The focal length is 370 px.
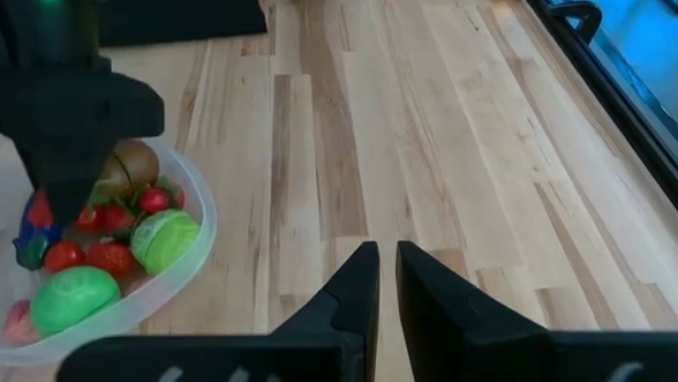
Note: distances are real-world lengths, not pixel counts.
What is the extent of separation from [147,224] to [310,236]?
12.9 centimetres

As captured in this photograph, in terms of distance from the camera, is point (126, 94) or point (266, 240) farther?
point (266, 240)

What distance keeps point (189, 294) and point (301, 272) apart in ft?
0.293

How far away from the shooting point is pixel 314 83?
0.460 meters

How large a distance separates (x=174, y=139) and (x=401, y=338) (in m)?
0.300

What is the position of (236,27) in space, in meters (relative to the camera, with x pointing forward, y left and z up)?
(0.513, 0.138, 0.222)

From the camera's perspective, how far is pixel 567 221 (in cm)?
35.1

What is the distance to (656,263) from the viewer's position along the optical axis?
324 millimetres

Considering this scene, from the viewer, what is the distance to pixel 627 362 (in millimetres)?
34

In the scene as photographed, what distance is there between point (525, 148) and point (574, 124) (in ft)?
0.282

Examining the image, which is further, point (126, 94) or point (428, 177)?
point (428, 177)

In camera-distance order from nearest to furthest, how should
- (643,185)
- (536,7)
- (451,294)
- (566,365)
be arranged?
(566,365), (451,294), (643,185), (536,7)

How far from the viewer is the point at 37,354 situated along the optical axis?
0.738 ft

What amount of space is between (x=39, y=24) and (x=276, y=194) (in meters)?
0.212

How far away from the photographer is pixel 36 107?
0.604 ft

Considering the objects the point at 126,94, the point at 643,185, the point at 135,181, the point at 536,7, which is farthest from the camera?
the point at 536,7

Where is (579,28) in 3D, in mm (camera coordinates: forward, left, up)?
(546, -366, 248)

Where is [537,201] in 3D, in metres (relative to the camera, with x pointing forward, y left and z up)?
(0.364, -0.200, -0.010)

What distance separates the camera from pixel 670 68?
2.084 metres

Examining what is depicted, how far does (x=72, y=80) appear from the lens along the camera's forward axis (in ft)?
0.631

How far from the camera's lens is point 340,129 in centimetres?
41.4

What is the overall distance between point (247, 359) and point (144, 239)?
10.59 inches

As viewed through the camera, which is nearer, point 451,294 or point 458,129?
point 451,294
